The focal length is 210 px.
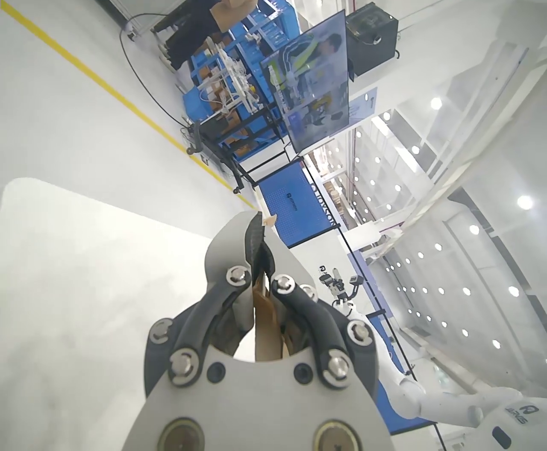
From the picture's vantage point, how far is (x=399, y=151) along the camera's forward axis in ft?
14.277

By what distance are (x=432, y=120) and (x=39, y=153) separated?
533.2 cm

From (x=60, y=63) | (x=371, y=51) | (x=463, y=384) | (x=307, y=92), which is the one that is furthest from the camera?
(x=463, y=384)

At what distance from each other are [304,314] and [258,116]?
266.0 cm

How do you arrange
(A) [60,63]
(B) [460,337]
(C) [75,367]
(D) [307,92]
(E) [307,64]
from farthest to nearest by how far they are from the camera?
1. (B) [460,337]
2. (D) [307,92]
3. (E) [307,64]
4. (A) [60,63]
5. (C) [75,367]

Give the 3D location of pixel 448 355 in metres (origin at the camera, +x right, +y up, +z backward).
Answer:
(5.252, -3.526, -5.286)

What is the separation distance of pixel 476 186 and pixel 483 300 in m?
2.672

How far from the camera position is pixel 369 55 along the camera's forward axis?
9.020 ft

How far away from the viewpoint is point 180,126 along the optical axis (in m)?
2.227

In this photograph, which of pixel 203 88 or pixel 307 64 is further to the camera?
pixel 203 88

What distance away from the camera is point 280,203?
12.820 feet

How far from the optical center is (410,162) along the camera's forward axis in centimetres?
430.3

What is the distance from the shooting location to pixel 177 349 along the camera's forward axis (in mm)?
63

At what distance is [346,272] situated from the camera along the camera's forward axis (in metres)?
3.180

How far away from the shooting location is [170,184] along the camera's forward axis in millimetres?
1577

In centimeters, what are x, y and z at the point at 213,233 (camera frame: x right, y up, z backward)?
(-43.1, -4.1, -184.9)

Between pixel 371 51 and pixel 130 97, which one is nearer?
pixel 130 97

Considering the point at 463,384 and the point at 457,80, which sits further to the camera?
the point at 463,384

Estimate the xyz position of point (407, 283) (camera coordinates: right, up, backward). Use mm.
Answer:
(4769, -1781, -6506)

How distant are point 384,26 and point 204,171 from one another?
115.67 inches

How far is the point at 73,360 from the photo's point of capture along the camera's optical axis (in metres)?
0.174

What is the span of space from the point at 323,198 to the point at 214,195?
213.2 cm

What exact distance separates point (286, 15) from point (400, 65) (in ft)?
6.544
